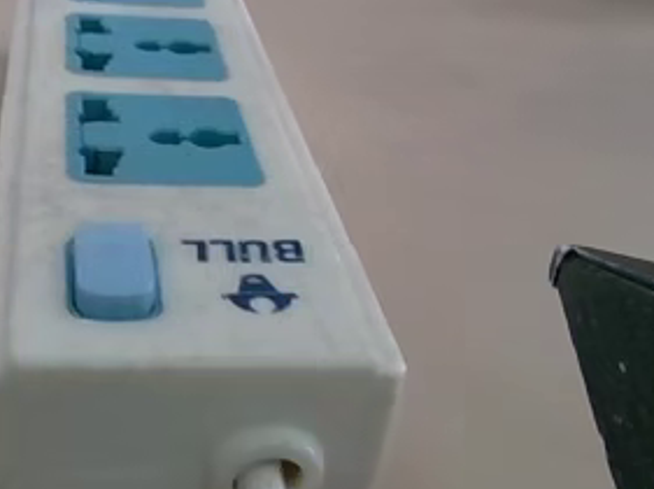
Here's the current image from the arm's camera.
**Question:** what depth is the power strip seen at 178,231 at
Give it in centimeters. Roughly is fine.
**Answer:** 14 cm

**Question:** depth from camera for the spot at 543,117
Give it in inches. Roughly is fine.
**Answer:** 11 in

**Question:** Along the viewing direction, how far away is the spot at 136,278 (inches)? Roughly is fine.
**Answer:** 5 in

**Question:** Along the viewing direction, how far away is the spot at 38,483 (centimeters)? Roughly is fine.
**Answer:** 12 cm

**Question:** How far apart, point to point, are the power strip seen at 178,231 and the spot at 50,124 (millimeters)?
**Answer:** 40 mm

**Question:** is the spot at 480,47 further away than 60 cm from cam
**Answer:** No

